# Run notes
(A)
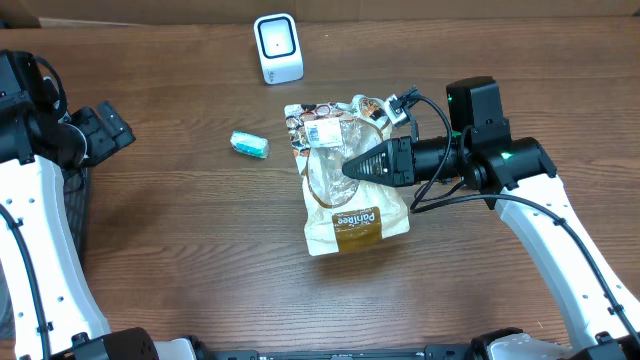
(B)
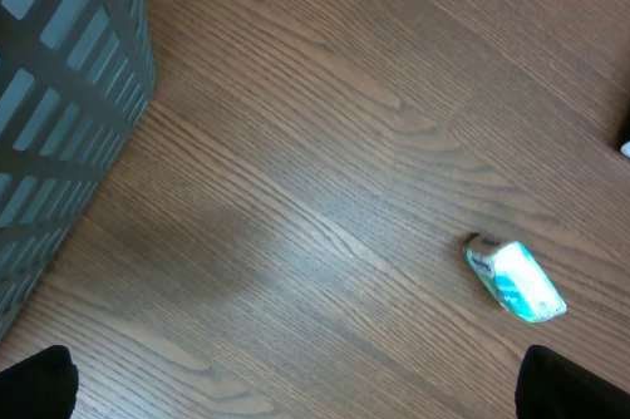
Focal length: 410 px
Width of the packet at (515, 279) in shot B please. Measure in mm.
About 43 millimeters.

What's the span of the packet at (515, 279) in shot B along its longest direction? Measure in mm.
I make the packet at (515, 279) in shot B about 88 millimeters.

